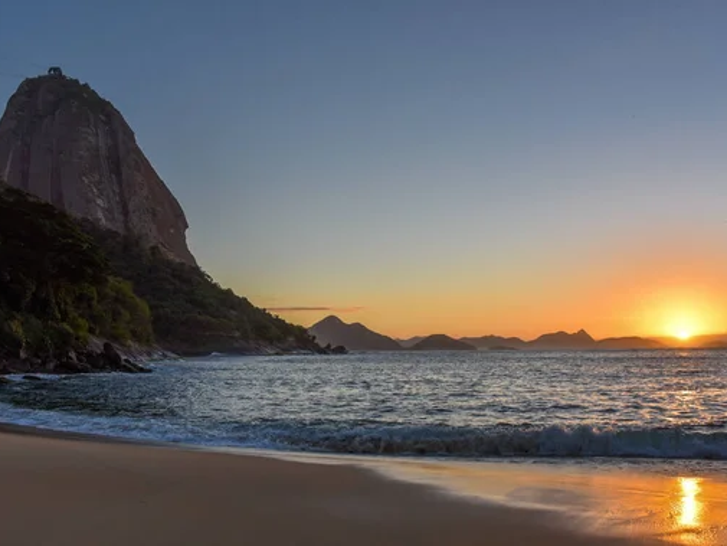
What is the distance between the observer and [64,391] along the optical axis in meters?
26.7

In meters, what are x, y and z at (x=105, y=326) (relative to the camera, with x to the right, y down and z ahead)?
(-28.74, 5.95, 72.69)

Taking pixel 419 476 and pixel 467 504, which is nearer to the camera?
pixel 467 504

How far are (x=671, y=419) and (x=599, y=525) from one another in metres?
11.4

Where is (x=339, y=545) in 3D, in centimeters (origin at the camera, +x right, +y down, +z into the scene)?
(-20, 217, 526)

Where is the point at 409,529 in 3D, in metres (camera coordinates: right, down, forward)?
(0.41, 2.29, 5.90)

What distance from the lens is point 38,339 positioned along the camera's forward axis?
49.0 metres

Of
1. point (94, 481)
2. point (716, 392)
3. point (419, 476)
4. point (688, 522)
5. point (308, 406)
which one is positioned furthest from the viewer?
point (716, 392)

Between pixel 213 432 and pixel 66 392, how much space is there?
1418 cm

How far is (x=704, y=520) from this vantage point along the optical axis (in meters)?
6.36

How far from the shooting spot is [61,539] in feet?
16.7

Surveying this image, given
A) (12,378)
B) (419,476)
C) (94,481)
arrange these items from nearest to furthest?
(94,481) → (419,476) → (12,378)

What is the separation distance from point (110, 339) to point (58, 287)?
44.4 feet

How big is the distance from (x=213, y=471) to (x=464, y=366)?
210ft

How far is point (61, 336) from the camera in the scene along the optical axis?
52.9m

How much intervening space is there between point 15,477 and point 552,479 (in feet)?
22.3

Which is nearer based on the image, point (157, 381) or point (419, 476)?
point (419, 476)

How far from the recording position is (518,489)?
26.5 feet

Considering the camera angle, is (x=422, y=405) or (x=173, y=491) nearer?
(x=173, y=491)

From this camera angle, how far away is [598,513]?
6.68 meters

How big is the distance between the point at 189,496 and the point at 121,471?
6.18ft

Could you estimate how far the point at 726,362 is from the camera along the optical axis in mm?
76830

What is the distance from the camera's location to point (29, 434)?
1275 cm
